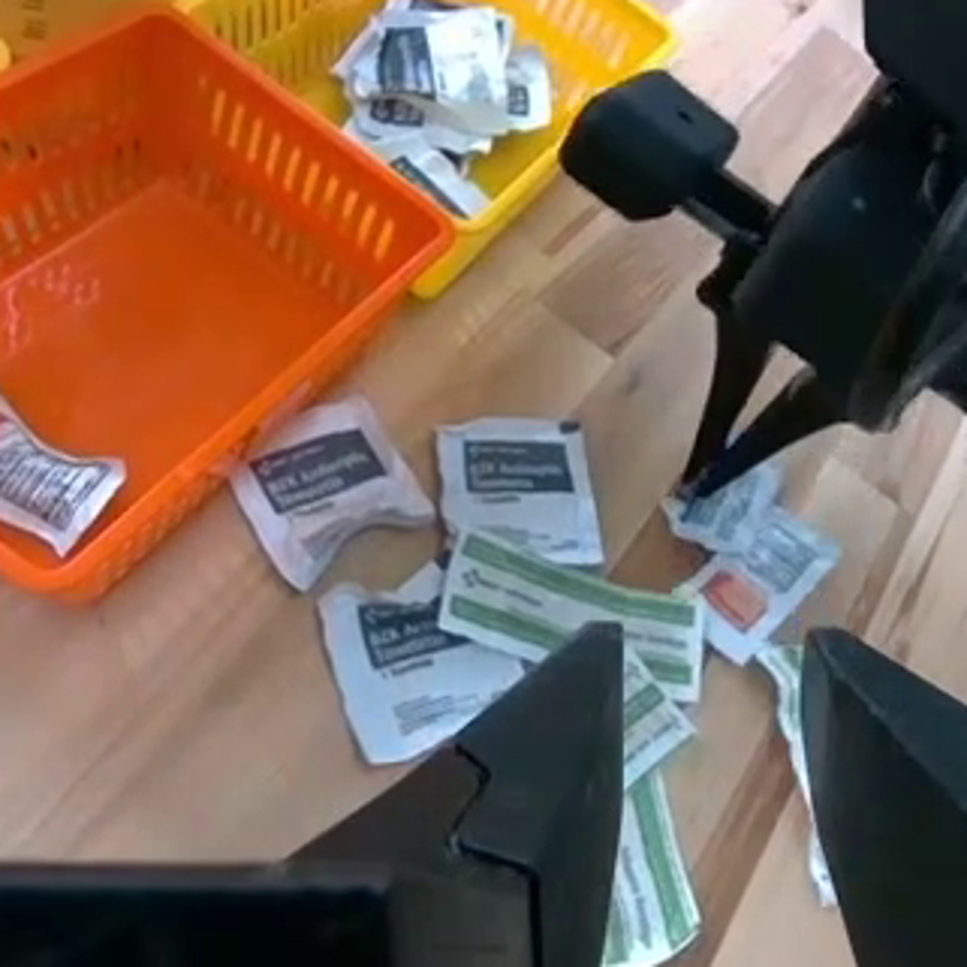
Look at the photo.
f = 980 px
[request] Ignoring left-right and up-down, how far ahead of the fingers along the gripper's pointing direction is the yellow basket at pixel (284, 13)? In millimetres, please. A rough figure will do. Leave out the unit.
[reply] 270
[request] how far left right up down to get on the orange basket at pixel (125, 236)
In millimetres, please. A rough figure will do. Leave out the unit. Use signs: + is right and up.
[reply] (-170, 34)
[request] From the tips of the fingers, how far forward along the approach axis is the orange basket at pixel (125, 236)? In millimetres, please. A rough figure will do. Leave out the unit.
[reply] 221
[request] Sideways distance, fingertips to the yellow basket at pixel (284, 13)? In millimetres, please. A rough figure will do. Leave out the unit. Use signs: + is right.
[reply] -128
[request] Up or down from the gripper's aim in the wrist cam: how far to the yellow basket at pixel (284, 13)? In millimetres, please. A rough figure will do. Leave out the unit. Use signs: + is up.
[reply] 104
